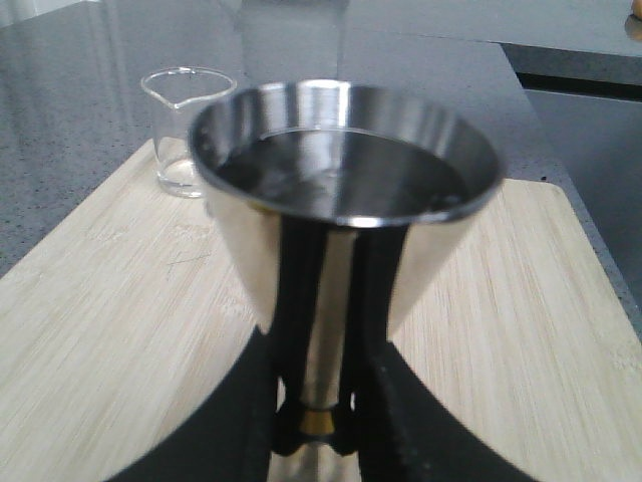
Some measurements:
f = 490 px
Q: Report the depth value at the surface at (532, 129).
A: about 452 mm
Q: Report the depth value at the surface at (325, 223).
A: about 62 mm
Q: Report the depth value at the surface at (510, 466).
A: about 65 mm
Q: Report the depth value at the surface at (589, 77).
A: about 705 mm
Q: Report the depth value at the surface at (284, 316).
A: about 80 mm
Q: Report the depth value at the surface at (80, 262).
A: about 229 mm
